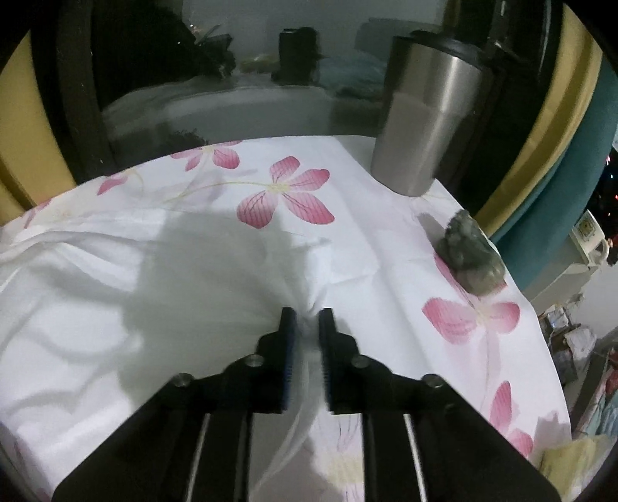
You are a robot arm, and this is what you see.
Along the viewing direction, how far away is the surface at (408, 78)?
About 139 mm

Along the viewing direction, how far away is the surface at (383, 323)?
About 132 mm

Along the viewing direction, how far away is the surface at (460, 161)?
About 510 mm

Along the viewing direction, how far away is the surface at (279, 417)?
About 97 mm

